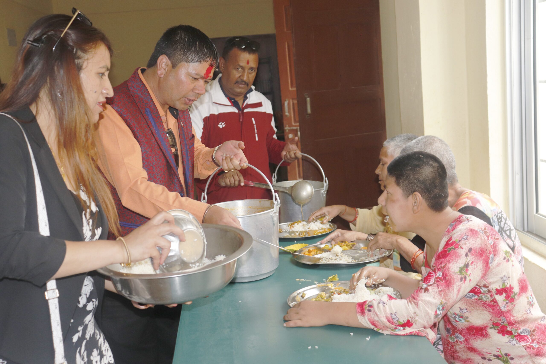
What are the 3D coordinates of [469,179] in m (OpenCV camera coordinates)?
(1.31, -0.02, 2.92)

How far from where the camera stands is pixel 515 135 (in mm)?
2514

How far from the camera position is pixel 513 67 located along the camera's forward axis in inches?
97.8

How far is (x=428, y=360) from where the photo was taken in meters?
1.16

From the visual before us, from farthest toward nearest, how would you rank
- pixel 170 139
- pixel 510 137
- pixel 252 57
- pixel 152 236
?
1. pixel 252 57
2. pixel 510 137
3. pixel 170 139
4. pixel 152 236

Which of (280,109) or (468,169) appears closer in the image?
(468,169)

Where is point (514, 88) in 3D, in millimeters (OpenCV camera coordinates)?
(1376, -534, 2488)

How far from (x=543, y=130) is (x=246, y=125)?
1.92 meters

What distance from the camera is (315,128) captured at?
4535 millimetres

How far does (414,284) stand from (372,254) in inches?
17.8

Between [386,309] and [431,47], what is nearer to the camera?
[386,309]

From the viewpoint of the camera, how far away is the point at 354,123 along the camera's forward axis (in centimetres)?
465

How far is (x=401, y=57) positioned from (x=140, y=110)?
222 cm

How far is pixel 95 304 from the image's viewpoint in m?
1.33

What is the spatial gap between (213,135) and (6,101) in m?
2.16

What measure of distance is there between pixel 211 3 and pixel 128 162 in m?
5.44

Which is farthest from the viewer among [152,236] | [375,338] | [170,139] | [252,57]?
[252,57]

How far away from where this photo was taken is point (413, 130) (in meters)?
3.20

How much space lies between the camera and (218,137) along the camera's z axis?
3.23 m

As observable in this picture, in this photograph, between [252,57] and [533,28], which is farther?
[252,57]

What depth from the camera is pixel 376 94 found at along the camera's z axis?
4574 millimetres

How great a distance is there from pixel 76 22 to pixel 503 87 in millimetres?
2313

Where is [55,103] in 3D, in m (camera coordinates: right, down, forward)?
(-0.57, -0.21, 1.14)
